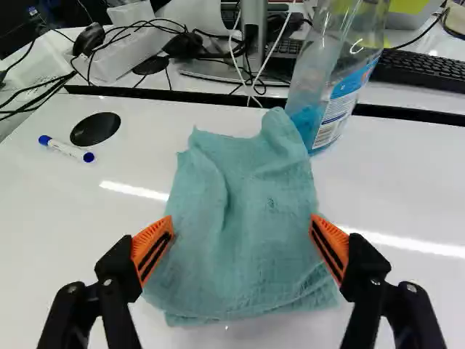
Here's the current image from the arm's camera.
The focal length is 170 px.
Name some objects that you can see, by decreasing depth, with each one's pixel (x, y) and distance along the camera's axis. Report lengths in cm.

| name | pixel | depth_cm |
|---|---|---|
| black cable | [139, 25] | 41.4 |
| silver monitor stand | [253, 12] | 27.6 |
| teal cloth | [240, 209] | 19.0 |
| clear plastic bottle | [344, 44] | 15.2 |

